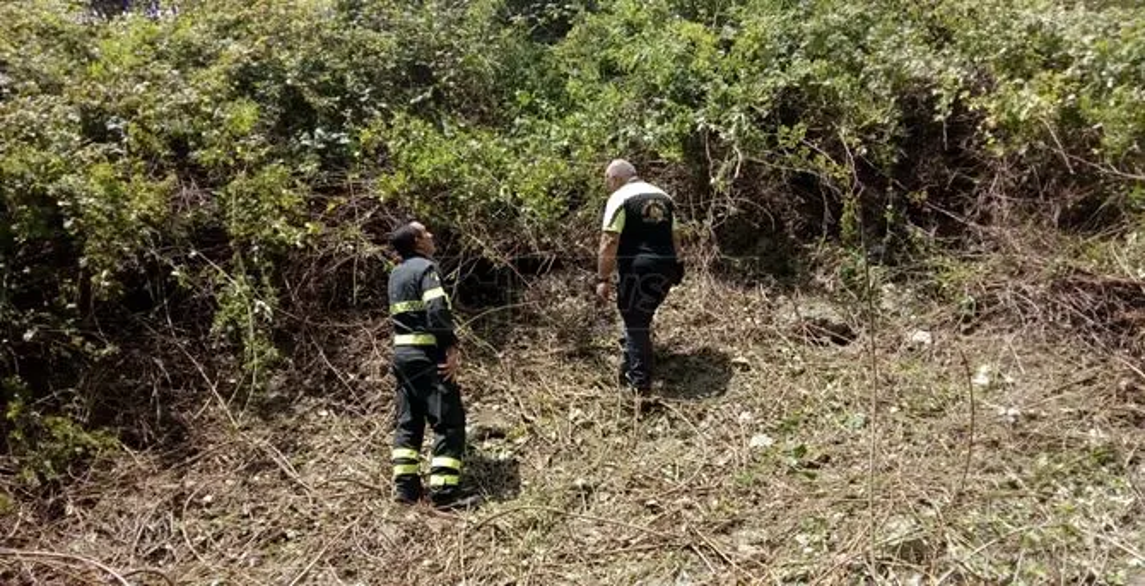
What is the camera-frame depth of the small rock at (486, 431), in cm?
582.8
